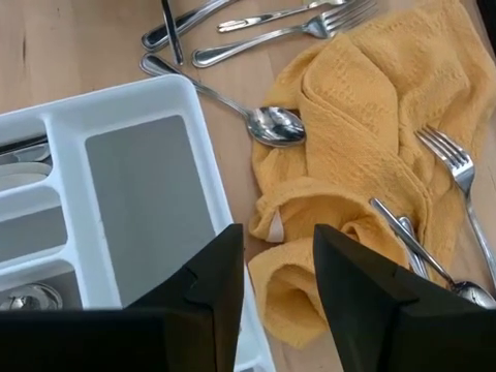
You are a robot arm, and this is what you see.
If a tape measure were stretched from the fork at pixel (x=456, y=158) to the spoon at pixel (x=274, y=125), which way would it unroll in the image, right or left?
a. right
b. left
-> b. left
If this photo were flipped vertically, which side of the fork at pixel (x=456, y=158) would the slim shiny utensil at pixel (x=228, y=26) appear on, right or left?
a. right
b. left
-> b. left
